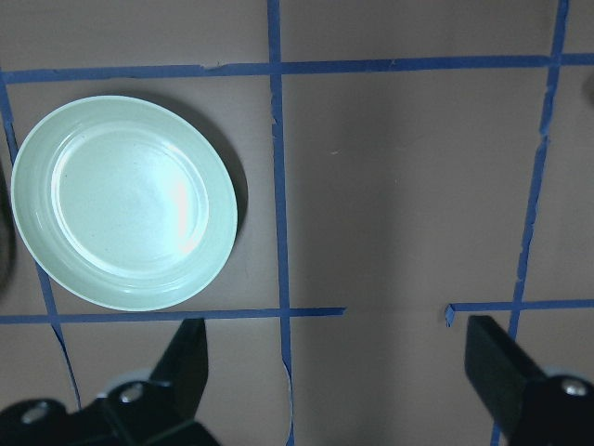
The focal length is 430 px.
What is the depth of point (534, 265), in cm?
43.2
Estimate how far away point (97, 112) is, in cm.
36.5
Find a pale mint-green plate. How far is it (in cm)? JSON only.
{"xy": [124, 206], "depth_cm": 40.3}
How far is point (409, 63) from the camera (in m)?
0.369
